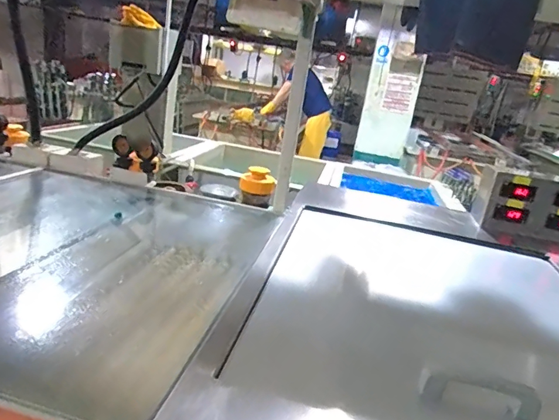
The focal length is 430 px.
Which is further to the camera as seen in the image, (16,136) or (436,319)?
(16,136)

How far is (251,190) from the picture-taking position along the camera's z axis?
1.642 meters

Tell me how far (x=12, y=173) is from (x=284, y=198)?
0.875 metres

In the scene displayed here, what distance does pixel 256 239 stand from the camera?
1.355 m

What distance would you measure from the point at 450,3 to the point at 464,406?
0.965 metres

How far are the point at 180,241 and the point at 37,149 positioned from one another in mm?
583

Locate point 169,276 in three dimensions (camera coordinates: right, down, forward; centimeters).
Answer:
(-30.9, 18.7, 119.2)

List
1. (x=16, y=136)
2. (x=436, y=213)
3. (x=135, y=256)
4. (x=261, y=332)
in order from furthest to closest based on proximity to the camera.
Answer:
1. (x=16, y=136)
2. (x=436, y=213)
3. (x=135, y=256)
4. (x=261, y=332)

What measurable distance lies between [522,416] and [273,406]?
1.081ft

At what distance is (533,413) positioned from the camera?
565 mm

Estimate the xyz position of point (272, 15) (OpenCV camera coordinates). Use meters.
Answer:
(-0.025, -0.626, 1.383)

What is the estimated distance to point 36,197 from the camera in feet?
4.002

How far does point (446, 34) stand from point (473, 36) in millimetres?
69

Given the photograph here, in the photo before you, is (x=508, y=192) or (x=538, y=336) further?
(x=508, y=192)

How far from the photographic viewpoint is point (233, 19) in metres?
1.380

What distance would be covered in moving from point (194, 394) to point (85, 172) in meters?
1.218

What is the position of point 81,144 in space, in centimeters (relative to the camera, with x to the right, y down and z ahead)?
(-70.5, -23.4, 149.9)

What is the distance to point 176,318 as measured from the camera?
1.022 metres

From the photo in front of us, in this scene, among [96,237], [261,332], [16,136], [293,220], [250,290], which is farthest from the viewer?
[16,136]

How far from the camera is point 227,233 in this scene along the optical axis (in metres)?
1.374

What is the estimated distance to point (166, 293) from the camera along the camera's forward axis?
1096 mm

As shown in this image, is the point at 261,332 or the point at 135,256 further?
the point at 135,256

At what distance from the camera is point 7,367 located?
0.611 metres
